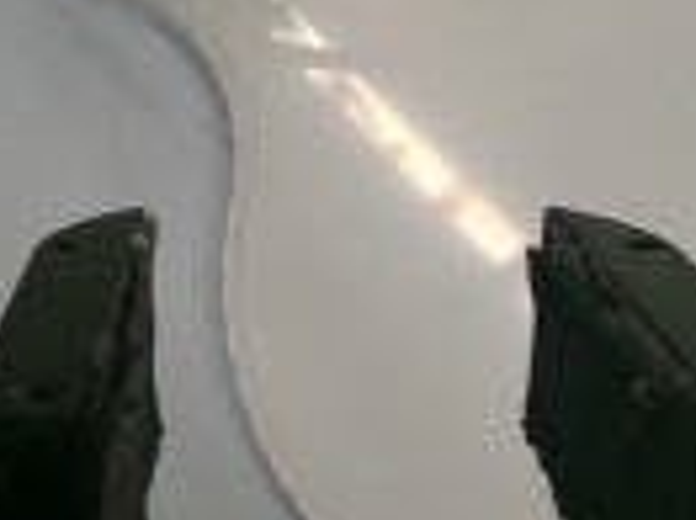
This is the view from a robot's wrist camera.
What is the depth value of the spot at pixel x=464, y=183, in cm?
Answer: 26.6 centimeters
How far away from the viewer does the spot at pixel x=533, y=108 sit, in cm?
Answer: 27.1 centimeters
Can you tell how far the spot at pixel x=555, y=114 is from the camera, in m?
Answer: 0.271 meters
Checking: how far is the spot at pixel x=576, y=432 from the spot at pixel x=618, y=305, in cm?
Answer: 1.2 centimeters
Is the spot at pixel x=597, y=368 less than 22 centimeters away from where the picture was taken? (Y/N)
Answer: Y
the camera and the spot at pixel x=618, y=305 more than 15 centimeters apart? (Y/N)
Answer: N
